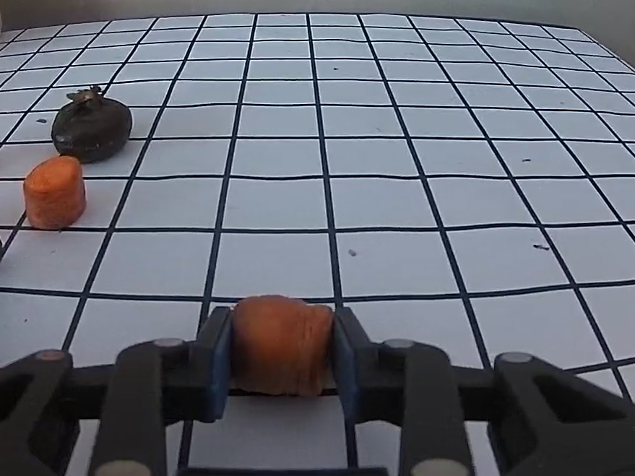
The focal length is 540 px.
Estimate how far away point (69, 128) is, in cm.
26.8
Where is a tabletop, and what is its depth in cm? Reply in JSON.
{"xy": [441, 150], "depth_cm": 28.4}
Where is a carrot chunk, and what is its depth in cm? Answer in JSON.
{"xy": [282, 342], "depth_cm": 12.7}
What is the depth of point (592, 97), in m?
0.35
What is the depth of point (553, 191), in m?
0.25
